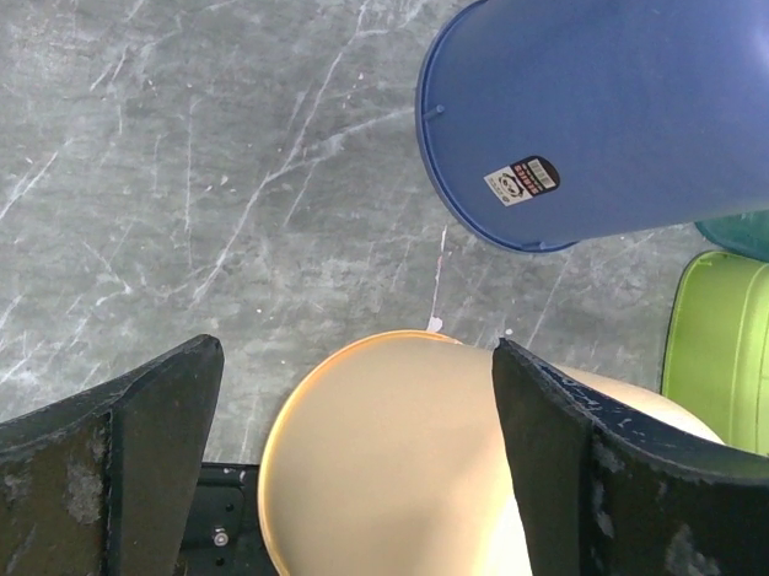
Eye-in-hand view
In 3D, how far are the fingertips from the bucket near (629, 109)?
Measured from the fingertips, the bucket near (629, 109) is 9.3 inches away.
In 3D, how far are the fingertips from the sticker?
Measured from the fingertips, the sticker is 10.8 inches away.
